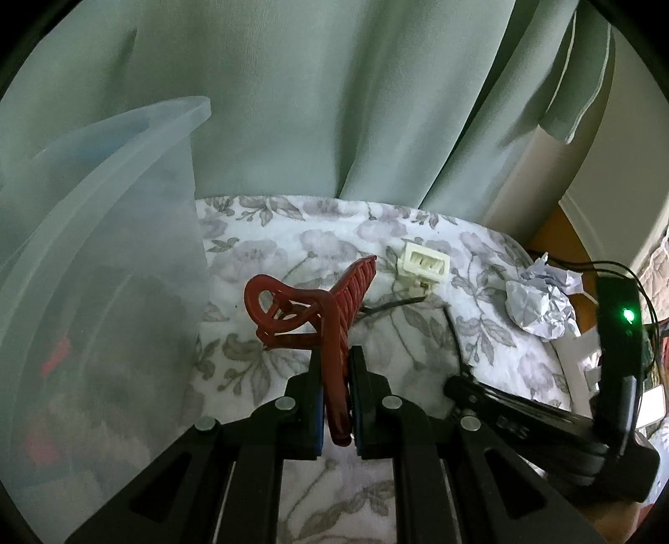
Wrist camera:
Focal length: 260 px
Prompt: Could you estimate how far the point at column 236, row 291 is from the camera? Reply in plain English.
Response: The point at column 236, row 291 has a depth from the camera of 22.3 centimetres.

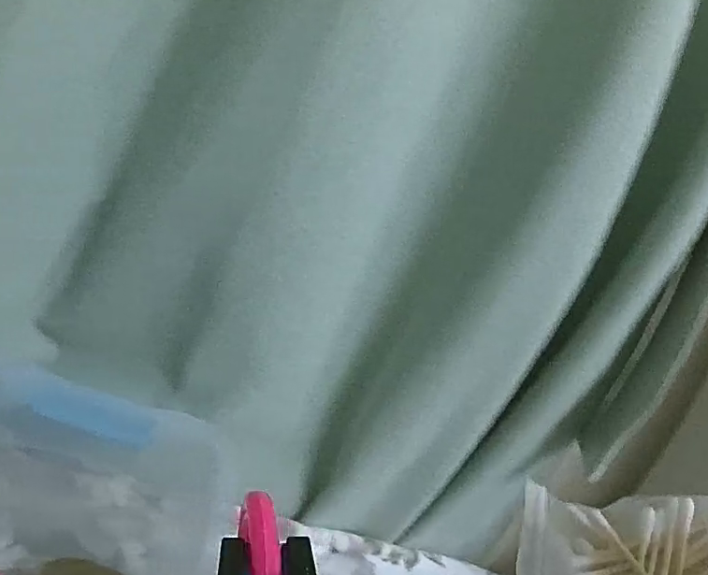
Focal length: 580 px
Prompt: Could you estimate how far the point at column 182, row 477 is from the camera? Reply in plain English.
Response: The point at column 182, row 477 has a depth from the camera of 35.8 centimetres.

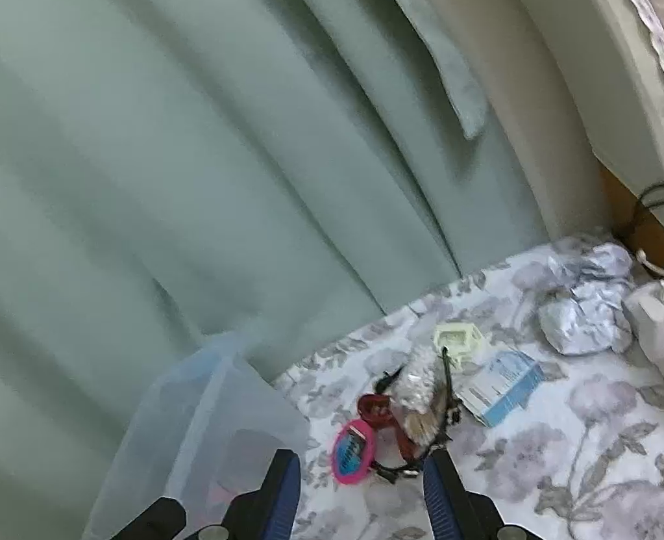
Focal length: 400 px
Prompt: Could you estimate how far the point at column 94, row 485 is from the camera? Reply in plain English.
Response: The point at column 94, row 485 has a depth from the camera of 43.5 centimetres.

